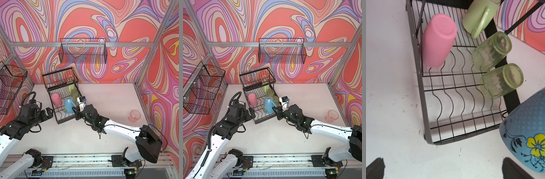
Right now, the dish rack near [420, 84] is 20.4 centimetres from the gripper tips.
